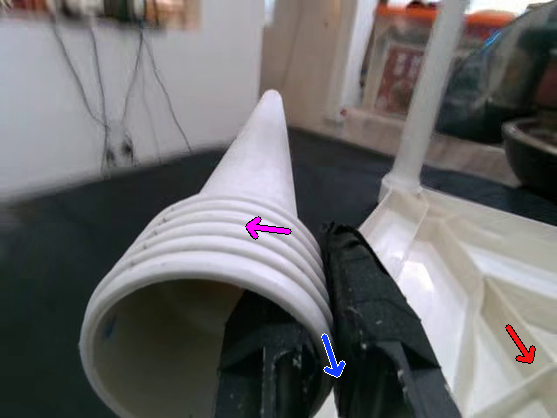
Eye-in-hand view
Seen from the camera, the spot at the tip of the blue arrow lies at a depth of 0.063m.
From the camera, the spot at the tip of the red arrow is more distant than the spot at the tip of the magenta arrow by 0.158m.
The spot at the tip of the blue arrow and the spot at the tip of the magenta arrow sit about 0.032m from each other.
